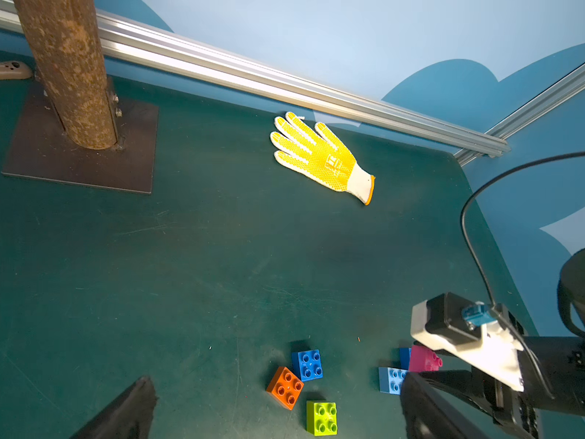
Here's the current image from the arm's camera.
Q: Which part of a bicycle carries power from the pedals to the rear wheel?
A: Usually the chain
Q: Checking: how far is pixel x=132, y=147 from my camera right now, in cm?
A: Depth: 32.0 cm.
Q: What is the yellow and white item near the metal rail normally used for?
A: Protecting a hand and improving grip
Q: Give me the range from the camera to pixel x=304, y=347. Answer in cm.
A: Around 32.2 cm.
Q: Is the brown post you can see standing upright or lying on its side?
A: Standing upright
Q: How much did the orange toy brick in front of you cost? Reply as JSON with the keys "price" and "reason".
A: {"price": null, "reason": "The price can't be told from the photo."}
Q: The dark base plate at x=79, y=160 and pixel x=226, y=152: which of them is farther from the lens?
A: Probably pixel x=226, y=152.
